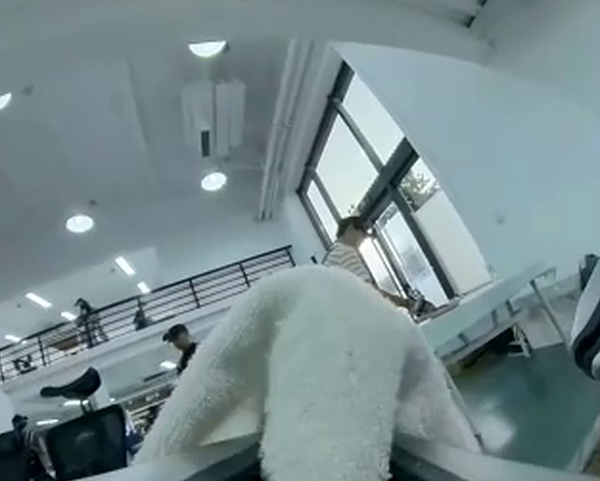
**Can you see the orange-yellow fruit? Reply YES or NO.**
NO

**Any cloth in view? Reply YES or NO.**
YES

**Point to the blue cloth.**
The camera can't see the blue cloth from here.

